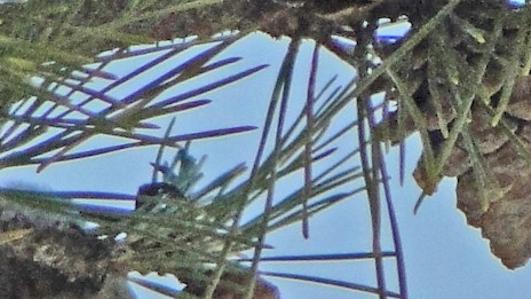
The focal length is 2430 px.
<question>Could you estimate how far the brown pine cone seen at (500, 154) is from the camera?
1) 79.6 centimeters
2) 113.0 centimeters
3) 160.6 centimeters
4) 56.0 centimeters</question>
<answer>4) 56.0 centimeters</answer>
